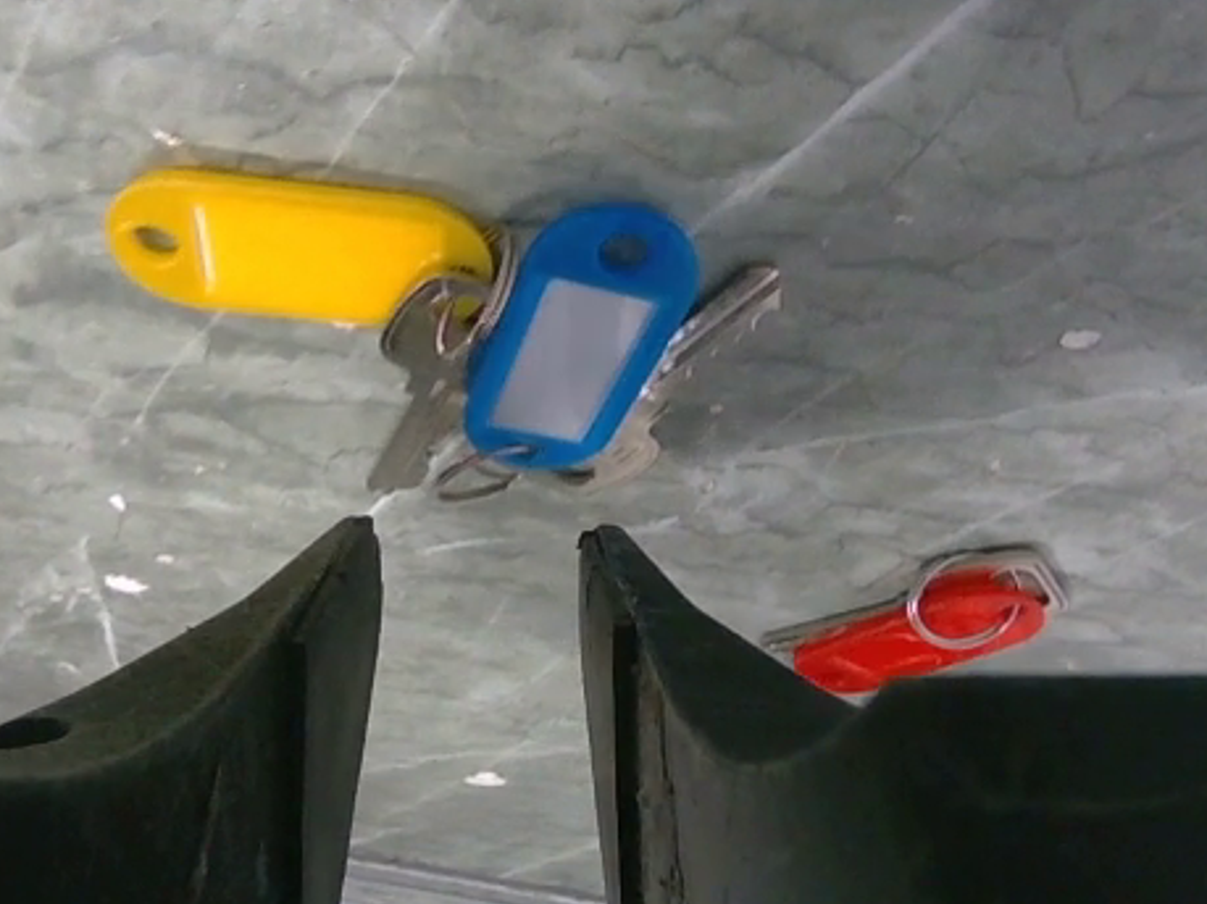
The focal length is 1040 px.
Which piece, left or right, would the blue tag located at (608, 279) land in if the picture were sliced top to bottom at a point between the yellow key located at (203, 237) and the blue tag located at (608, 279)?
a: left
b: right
b: right
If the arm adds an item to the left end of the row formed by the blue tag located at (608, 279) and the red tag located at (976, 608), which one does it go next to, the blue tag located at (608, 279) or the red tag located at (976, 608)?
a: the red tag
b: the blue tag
b: the blue tag
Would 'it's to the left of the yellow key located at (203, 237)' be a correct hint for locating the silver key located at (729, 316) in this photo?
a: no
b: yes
a: no
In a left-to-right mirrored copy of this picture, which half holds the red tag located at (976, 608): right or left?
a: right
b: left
b: left
